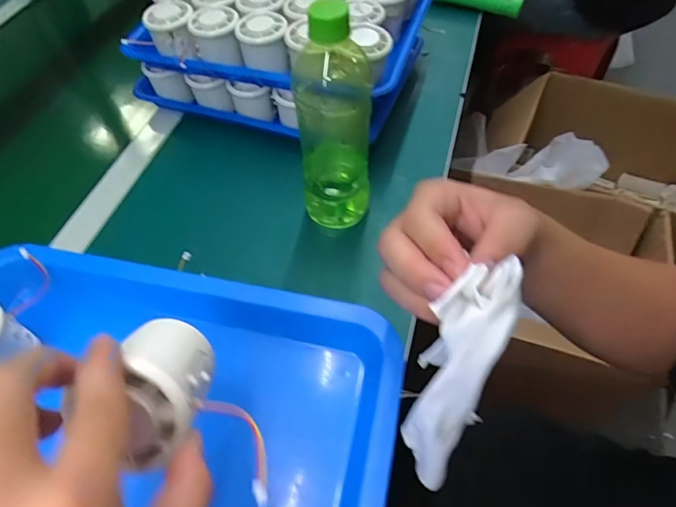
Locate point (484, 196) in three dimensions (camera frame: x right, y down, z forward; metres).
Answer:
(0.087, -0.034, 0.271)

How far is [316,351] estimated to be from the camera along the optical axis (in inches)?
12.70

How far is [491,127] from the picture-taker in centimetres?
128.4

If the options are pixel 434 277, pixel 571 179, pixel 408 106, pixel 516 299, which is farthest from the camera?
pixel 571 179

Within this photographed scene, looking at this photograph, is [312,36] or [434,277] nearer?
[434,277]

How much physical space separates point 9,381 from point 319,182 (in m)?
0.316

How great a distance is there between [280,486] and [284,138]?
37.3 cm

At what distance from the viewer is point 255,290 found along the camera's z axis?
0.318 m

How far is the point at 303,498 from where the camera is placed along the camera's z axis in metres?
0.295

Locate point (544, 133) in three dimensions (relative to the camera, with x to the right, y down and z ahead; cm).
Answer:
(50.1, -29.2, 111.1)

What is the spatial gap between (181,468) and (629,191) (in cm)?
138.8

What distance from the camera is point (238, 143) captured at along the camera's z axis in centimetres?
56.0

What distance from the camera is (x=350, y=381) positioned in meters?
0.318

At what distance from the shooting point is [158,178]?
2.042ft

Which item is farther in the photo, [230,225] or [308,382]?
[230,225]

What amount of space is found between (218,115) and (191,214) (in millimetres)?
163

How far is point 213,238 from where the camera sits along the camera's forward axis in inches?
25.85

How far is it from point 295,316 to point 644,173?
1251 mm

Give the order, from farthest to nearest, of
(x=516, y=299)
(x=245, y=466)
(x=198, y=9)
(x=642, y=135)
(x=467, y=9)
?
(x=642, y=135) > (x=467, y=9) > (x=198, y=9) > (x=245, y=466) > (x=516, y=299)

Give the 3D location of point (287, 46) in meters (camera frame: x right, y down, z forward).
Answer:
(-0.053, -0.215, 0.464)

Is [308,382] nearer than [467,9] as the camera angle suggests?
Yes

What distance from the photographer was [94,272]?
335 millimetres

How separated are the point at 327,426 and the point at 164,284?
155 millimetres
